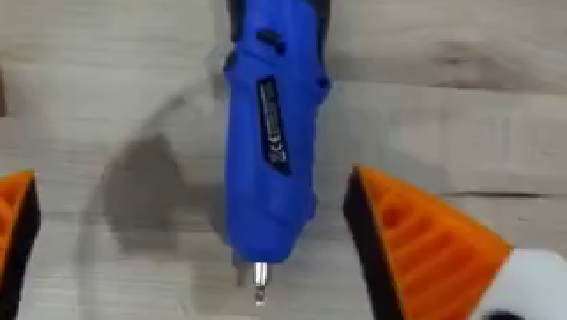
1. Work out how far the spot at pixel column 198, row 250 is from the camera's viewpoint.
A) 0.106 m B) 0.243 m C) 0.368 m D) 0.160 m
C
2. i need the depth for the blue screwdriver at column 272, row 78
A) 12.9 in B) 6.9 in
A
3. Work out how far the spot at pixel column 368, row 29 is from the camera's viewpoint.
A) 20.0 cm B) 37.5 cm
B
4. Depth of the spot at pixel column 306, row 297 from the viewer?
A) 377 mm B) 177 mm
A
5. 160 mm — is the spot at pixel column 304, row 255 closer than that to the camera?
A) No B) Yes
A
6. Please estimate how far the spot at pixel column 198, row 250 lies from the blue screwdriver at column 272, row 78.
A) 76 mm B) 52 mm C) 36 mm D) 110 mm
D
